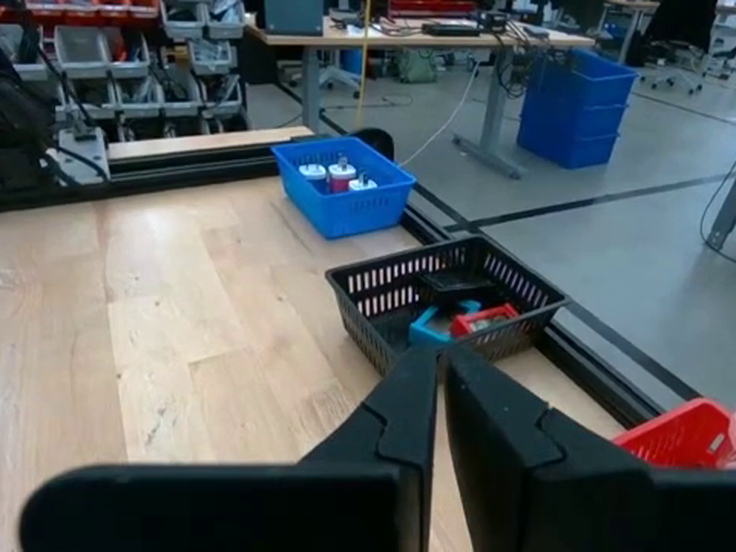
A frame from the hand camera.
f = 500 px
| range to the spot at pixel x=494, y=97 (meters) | 2.85 |
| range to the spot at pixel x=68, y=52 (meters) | 1.87 |
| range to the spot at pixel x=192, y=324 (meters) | 0.41 |
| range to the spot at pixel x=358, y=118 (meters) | 3.41 |
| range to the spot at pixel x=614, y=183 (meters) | 2.89 |
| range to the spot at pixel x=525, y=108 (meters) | 3.15 |
